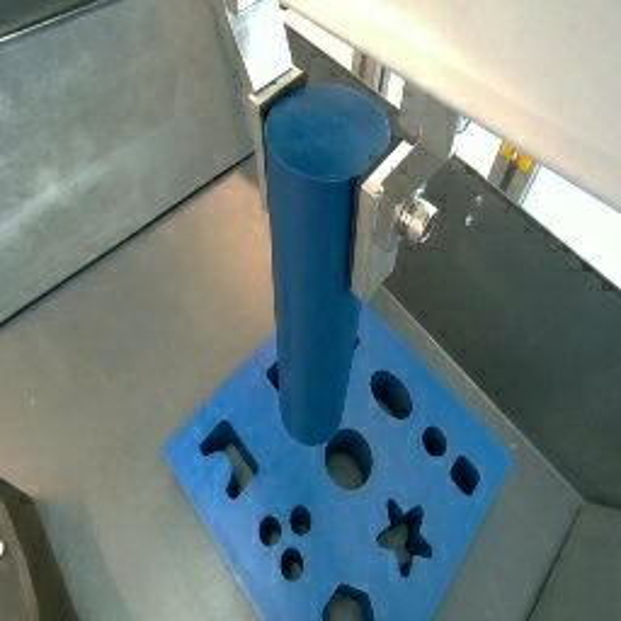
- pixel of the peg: (311, 292)
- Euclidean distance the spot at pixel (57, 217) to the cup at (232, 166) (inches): no cup visible
